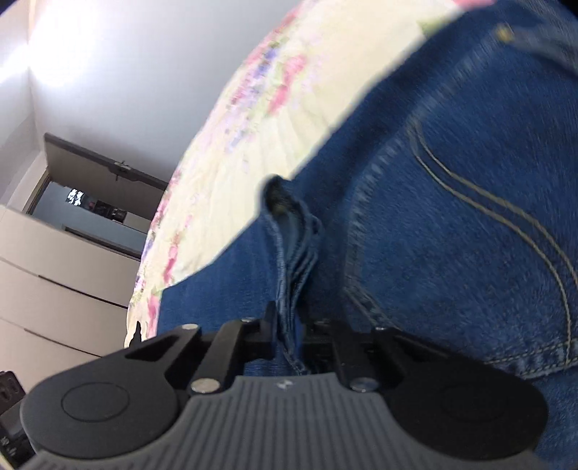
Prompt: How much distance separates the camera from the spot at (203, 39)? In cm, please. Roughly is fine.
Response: about 147 centimetres

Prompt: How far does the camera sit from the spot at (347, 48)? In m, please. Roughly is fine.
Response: about 0.25 metres

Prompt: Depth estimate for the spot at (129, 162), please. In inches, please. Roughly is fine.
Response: about 94 inches

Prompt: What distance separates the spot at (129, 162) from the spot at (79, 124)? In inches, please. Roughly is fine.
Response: about 28 inches

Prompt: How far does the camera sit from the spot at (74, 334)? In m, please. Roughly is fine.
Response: about 1.48 metres

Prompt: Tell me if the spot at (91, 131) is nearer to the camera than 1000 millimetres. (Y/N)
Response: N

